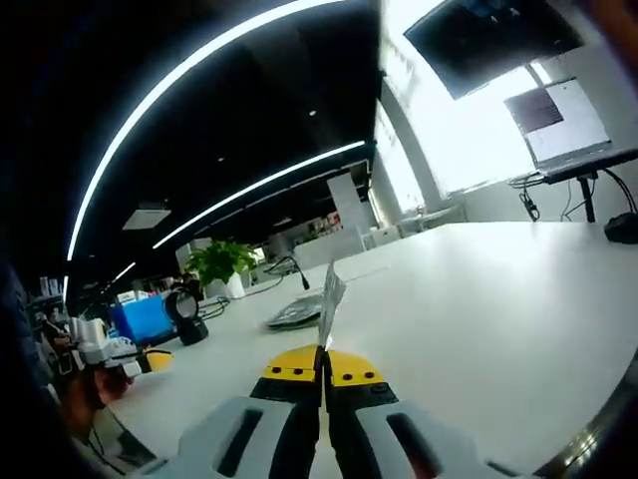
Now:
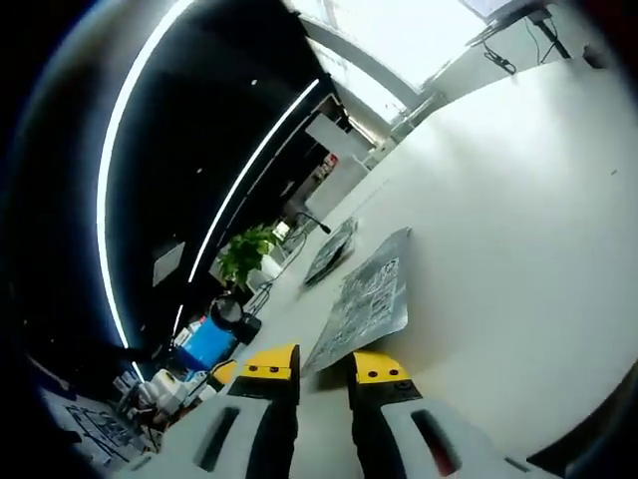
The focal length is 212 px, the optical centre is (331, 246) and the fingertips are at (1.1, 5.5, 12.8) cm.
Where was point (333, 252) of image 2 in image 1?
[309, 313]
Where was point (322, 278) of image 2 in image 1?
[287, 330]
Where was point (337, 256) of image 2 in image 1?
[311, 319]
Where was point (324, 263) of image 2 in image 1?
[296, 318]
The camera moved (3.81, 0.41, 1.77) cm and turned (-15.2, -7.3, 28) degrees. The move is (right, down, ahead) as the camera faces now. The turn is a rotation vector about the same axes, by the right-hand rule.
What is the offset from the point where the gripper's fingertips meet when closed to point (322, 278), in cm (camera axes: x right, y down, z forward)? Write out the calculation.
In image 1: (287, 330)
Lens distortion: small
Without the rotation = (287, 330) rotated by (15.2, 7.3, -28) degrees = (344, 275)
Shift in x = 344 - 322 = 22 px
Pixels from centre = 344 - 331 = 13 px
Depth = (focal length * move right - pixels from centre * move ahead) / shift = (212 * 3.81 - 13 * 1.77) / 22 = (807.72 - 23.01) / 22 = 784.71 / 22 = 35.7 cm
Right of the camera = (x - centre x) * depth / focal length = (322 - 331) * 35.7 / 212 = -1.5 cm
Down from the camera = (y - centre y) * depth / focal length = (278 - 246) * 35.7 / 212 = 5.4 cm
From the fingertips = (right, down, depth) - fingertips = (-1.5, 5.4, 35.7) - (1.1, 5.5, 12.8) = (-2.6, -0.1, 22.9) cm
Would closing now pinch that exact spot? no
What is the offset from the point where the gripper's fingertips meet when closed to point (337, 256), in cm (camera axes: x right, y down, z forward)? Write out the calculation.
In image 1: (311, 319)
Lens distortion: small
Without the rotation = (311, 319) rotated by (15.2, 7.3, -28) degrees = (359, 257)
Shift in x = 359 - 337 = 22 px
Pixels from centre = 359 - 331 = 28 px
Depth = (focal length * move right - pixels from centre * move ahead) / shift = (212 * 3.81 - 28 * 1.77) / 22 = (807.72 - 49.56) / 22 = 758.16 / 22 = 34.5 cm
Right of the camera = (x - centre x) * depth / focal length = (337 - 331) * 34.5 / 212 = 1.0 cm
Down from the camera = (y - centre y) * depth / focal length = (256 - 246) * 34.5 / 212 = 1.6 cm
From the fingertips = (right, down, depth) - fingertips = (1.0, 1.6, 34.5) - (1.1, 5.5, 12.8) = (-0.1, -3.9, 21.7) cm
Would closing now pinch that exact spot? no
